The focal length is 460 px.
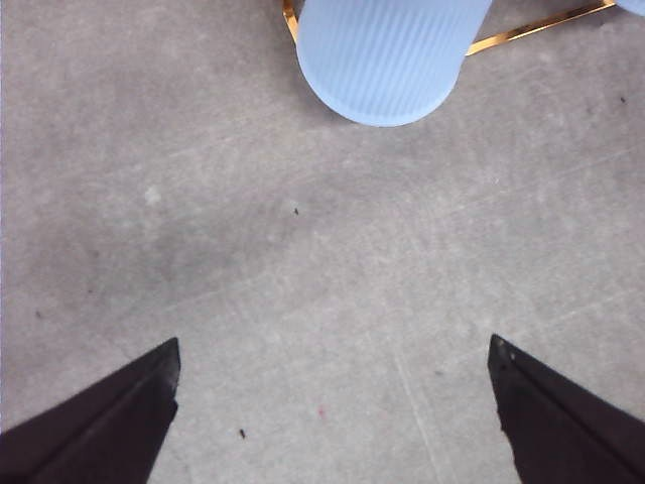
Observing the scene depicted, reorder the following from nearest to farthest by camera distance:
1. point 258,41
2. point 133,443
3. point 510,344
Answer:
point 133,443 → point 510,344 → point 258,41

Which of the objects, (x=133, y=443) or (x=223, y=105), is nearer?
(x=133, y=443)

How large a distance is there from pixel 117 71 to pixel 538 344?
29.2 cm

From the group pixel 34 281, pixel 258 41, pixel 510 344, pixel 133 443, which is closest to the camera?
pixel 133 443

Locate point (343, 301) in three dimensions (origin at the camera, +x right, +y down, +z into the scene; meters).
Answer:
(0.004, 0.035, 0.264)

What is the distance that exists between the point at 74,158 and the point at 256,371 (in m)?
0.156

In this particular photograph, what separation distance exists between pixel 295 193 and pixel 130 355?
0.416 ft

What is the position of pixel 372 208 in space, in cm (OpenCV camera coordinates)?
(2.2, -2.0, 27.2)

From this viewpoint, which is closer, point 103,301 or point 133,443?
point 133,443

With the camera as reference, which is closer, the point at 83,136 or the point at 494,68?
the point at 83,136

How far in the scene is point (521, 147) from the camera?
285mm

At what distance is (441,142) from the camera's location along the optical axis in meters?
0.281

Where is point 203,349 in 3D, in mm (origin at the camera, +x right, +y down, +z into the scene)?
(-73, 59, 253)

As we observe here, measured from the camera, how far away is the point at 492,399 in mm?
265

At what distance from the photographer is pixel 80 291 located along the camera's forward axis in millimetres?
250

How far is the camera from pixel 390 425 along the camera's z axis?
0.847ft

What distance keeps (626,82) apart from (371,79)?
0.195 metres

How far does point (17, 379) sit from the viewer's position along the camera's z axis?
0.241 metres

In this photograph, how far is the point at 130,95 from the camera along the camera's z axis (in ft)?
0.867

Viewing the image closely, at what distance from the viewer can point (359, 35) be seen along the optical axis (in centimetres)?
19.0

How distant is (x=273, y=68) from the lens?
27.5cm

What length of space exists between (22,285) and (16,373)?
4.6 cm

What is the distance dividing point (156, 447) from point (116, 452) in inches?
0.73
